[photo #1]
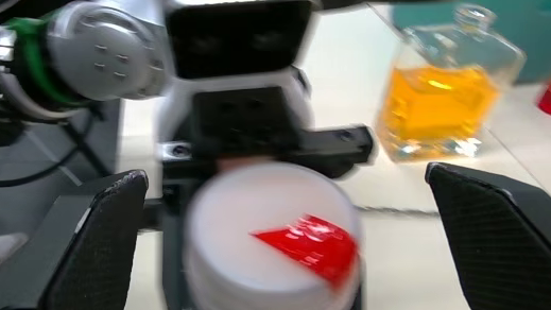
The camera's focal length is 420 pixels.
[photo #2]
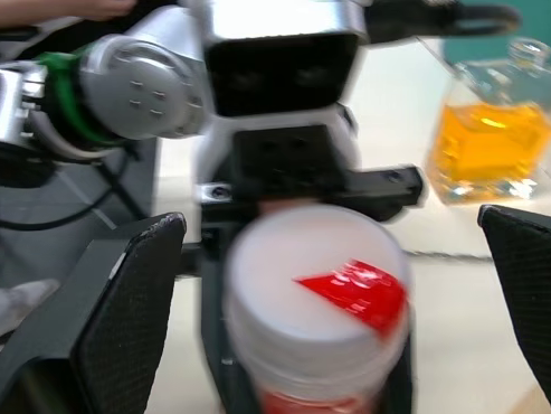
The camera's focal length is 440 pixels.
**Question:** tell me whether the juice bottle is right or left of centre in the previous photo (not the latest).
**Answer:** Right

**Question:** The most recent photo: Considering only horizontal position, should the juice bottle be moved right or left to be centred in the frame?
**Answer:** Left

